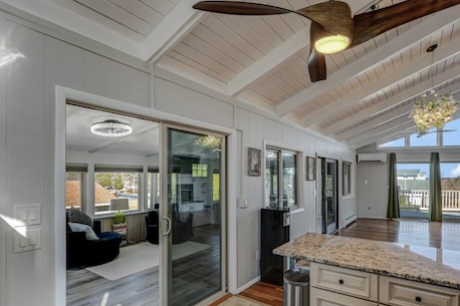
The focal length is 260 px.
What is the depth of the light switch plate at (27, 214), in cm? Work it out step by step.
Edges: (13, 214), (41, 214)
Real size: about 17.5 cm
Size in the image = 41 - 13 = 28 px
Depth = focal length * real size / size in the image = 260 * 17.5 / 28 = 162.5 cm
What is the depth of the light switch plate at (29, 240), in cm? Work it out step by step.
Edges: (13, 240), (41, 240)
Real size: about 17.6 cm
Size in the image = 41 - 13 = 28 px
Depth = focal length * real size / size in the image = 260 * 17.6 / 28 = 163.4 cm
